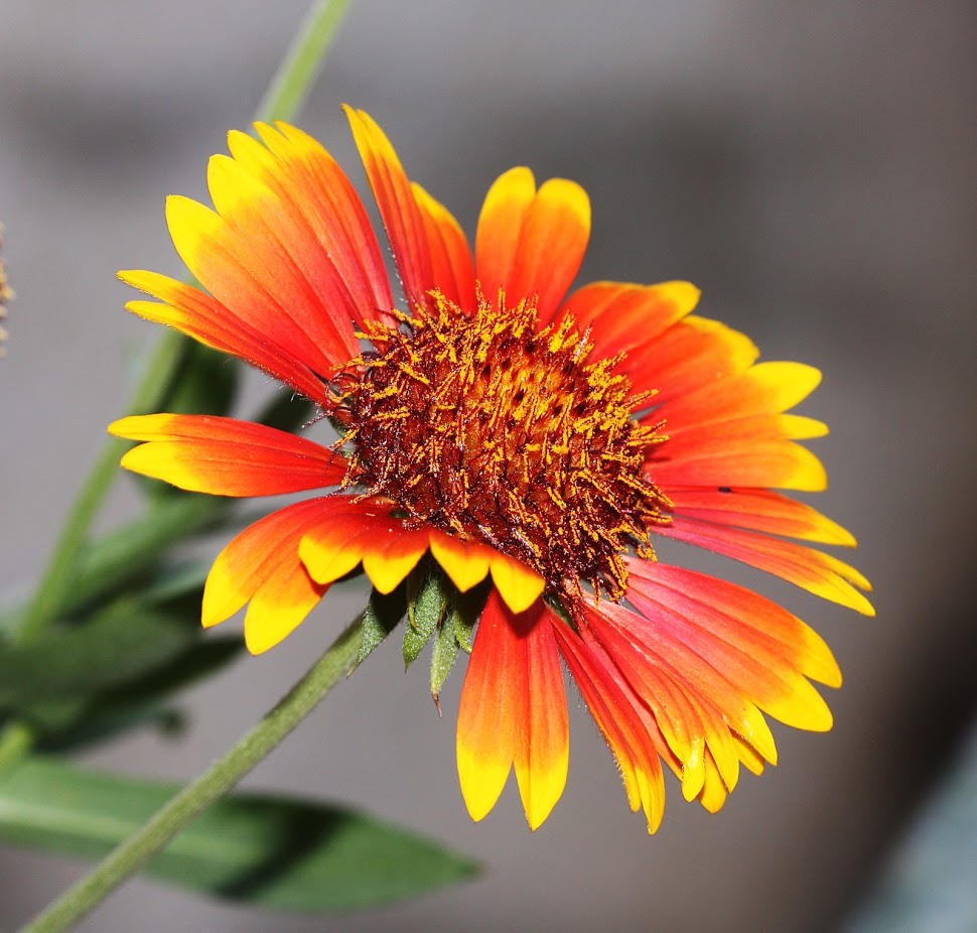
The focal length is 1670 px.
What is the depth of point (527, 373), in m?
0.130
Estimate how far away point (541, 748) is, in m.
0.114
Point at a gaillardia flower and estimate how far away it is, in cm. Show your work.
Position in the image: (503, 460)
Edges: (170, 201), (829, 726)
Span in pixels = √((829 - 170)² + (726 - 201)²) = 843 px
True span ≈ 6.3 cm
Depth = focal length × true span / span in pixels = 1670 × 6.3 / 843 = 12.5 cm
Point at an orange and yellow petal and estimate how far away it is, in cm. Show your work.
Position in the image: (285, 247)
Edges: (229, 138), (354, 356)
Span in pixels = √((354 - 229)² + (356 - 138)²) = 251 px
True span ≈ 1.8 cm
Depth = focal length × true span / span in pixels = 1670 × 1.8 / 251 = 12.0 cm
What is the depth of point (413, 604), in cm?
11.2
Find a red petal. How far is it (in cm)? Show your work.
Position in the image: (226, 456)
Edges: (109, 430), (344, 473)
Span in pixels = √((344 - 109)² + (473 - 430)²) = 239 px
True span ≈ 1.6 cm
Depth = focal length × true span / span in pixels = 1670 × 1.6 / 239 = 11.2 cm
